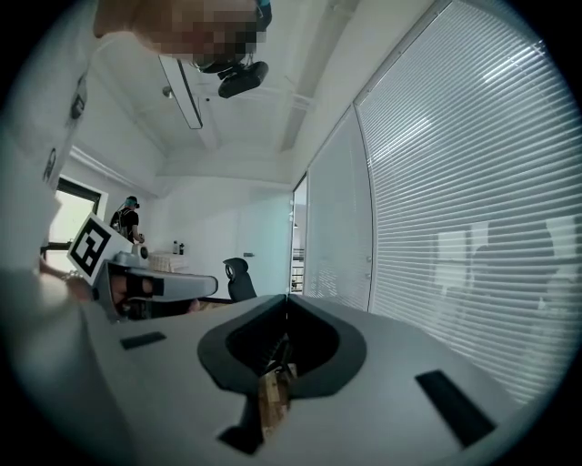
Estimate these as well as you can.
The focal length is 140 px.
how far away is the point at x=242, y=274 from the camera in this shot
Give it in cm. 114.1 centimeters
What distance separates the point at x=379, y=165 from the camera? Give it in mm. 677 millimeters
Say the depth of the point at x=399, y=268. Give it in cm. 52.7 centimeters
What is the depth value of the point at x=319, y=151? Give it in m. 1.539 meters
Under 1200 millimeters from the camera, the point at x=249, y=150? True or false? false
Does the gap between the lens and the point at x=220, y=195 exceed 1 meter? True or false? true
